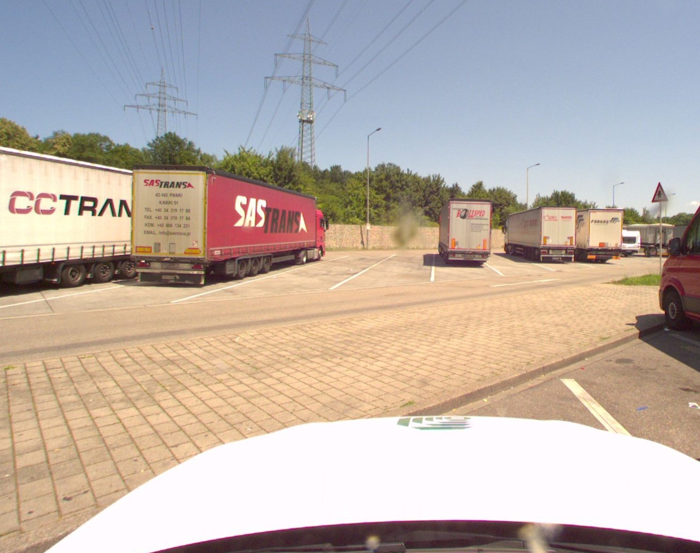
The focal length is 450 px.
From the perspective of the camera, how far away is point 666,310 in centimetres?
755

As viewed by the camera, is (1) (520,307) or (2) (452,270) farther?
(2) (452,270)

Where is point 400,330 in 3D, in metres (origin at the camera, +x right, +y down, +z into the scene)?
(0.85, 0.85, 7.30)

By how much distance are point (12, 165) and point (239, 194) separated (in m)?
6.53

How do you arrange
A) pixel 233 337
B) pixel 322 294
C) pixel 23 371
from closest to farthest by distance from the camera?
pixel 23 371 < pixel 233 337 < pixel 322 294

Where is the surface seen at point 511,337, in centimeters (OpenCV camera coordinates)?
(247, 92, 661)

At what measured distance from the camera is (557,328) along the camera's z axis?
7188 mm

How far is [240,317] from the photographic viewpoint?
391 inches

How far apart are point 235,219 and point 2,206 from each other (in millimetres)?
6537

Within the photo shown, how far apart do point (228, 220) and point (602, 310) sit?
43.7ft

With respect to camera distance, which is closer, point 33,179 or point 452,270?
point 33,179

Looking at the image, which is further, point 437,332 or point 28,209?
point 28,209

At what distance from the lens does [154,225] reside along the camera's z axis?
16.4 meters

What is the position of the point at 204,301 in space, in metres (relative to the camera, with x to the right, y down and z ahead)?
(-3.84, 0.65, 13.45)

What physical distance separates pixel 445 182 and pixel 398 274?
144ft

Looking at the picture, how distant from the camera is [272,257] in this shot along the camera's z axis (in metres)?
22.2

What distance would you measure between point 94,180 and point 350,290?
30.9 ft

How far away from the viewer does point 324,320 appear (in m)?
8.34

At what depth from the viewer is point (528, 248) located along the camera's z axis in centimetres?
3449

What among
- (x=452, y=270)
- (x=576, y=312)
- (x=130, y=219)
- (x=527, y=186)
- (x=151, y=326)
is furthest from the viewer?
(x=527, y=186)

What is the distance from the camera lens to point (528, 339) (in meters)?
6.45

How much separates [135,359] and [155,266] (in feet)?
37.4

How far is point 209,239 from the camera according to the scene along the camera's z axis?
16.3 m
